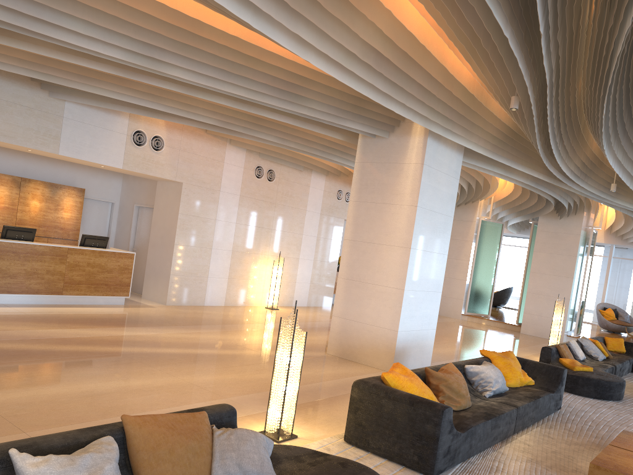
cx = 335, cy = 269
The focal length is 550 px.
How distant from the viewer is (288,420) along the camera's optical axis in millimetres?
4778

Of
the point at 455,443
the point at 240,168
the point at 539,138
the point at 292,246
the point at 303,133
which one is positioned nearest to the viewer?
the point at 455,443

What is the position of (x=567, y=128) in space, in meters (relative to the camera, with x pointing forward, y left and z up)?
(7.40, -3.14, 1.90)

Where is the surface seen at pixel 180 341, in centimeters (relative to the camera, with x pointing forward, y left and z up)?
(816, 230, -108)

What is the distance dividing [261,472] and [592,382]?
6865 millimetres

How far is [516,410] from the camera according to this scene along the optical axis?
5775mm

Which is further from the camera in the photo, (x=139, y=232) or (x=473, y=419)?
(x=139, y=232)

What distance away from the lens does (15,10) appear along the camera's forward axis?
5.63m

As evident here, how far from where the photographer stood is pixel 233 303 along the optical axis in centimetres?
1305

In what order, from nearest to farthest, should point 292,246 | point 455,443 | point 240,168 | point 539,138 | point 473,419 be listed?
1. point 455,443
2. point 473,419
3. point 539,138
4. point 240,168
5. point 292,246

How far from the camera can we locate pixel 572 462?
5249mm

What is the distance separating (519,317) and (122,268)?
11.8 m

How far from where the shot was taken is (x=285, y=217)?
46.1ft

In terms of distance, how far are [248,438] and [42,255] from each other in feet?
25.4

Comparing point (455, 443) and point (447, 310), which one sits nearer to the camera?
point (455, 443)

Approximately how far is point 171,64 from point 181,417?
16.2 feet

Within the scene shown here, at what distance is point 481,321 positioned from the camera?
17.6 m

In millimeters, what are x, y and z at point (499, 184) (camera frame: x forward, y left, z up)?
(15989, -4792, 2483)

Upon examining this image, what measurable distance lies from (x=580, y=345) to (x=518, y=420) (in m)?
5.66

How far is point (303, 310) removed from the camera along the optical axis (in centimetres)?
1428

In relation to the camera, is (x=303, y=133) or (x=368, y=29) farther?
(x=303, y=133)

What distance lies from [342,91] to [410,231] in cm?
222

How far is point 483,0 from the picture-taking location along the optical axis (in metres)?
4.12
